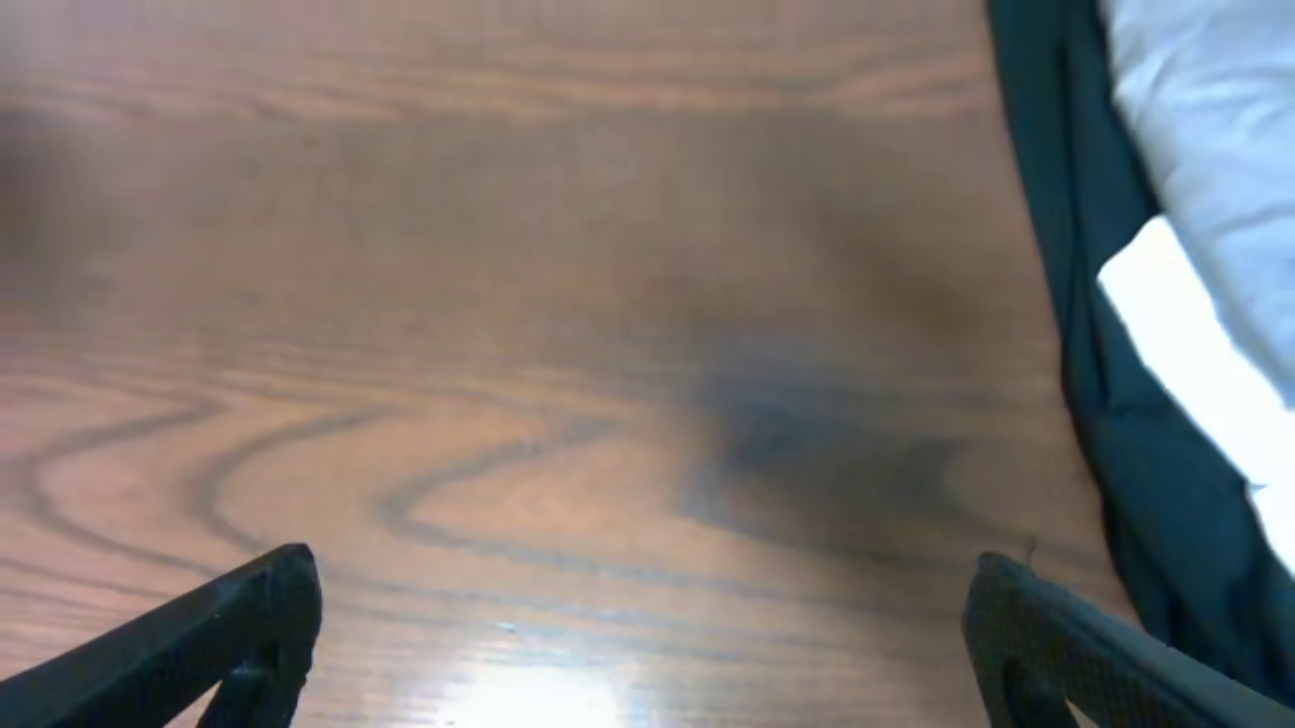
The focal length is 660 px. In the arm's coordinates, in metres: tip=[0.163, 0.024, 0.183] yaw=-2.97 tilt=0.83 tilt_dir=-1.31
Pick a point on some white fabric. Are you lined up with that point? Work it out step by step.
White fabric: at (1217, 385)
Spot straight below the gripper: (689, 623)
Error right in the picture: about 0.203 m
Error up in the picture: about 0.084 m
Picture right, in the arm's axes = (cos(yaw), sin(yaw)) = (cos(-2.97), sin(-2.97)) = (-0.985, -0.171)
Picture up, in the arm's axes = (-sin(yaw), cos(yaw)) = (0.171, -0.985)
Move = error right * picture right + error up * picture up = 0.203 * (-0.985, -0.171) + 0.084 * (0.171, -0.985) = (-0.186, -0.117) m
Goal = tip + move = (0.163, 0.024) + (-0.186, -0.117) = (-0.023, -0.093) m
Distance to move = sqrt((-0.186)^2 + (-0.117)^2) = 0.220 m
Lined up (within 0.02 m)? 0.220 >= 0.02, so no
